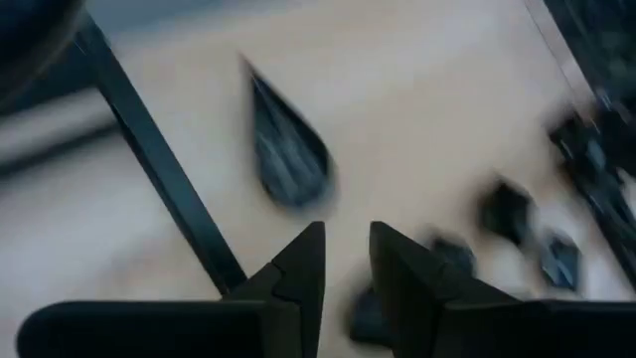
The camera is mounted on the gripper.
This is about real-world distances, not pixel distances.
The vector from the spot at pixel (97, 156) to the spot at pixel (407, 246) has a length of 307 millimeters.
The vector from the spot at pixel (499, 230) to the spot at pixel (249, 281) has a length of 466 millimeters.
The vector from the spot at pixel (459, 232) to the spot at pixel (602, 209) has a length of 315 millimeters.
